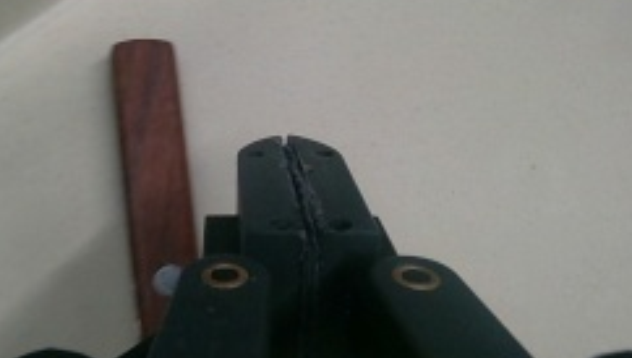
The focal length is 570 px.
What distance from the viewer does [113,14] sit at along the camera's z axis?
0.15 m

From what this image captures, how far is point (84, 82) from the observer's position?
0.452 ft

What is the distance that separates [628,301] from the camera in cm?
16.2

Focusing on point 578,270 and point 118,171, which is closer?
point 118,171

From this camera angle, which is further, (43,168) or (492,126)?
(492,126)

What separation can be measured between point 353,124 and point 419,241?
36 millimetres

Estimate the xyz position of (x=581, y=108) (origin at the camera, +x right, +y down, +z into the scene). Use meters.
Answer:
(0.081, -0.022, 0.186)

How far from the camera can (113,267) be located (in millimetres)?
123

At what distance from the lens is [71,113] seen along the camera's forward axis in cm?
13.4

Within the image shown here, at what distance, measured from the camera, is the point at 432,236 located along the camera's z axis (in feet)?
0.50

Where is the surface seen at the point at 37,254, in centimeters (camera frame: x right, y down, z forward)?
(-6.1, 1.7, 11.9)

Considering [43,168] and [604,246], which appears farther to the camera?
[604,246]

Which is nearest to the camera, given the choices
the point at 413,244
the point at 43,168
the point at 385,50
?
the point at 43,168

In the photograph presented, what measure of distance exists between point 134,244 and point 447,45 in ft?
0.37

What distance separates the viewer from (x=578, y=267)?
0.16 m

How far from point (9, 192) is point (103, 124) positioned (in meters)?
0.03

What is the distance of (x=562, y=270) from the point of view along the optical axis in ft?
0.52

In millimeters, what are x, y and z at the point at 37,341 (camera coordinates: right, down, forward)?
(-58, 34, 113)

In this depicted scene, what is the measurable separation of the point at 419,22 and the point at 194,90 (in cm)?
7.7

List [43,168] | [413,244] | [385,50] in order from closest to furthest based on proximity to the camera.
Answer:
[43,168] < [413,244] < [385,50]

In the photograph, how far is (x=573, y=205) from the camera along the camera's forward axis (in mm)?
170

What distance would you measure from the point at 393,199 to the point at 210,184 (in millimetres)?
48

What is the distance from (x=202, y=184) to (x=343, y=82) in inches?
2.05
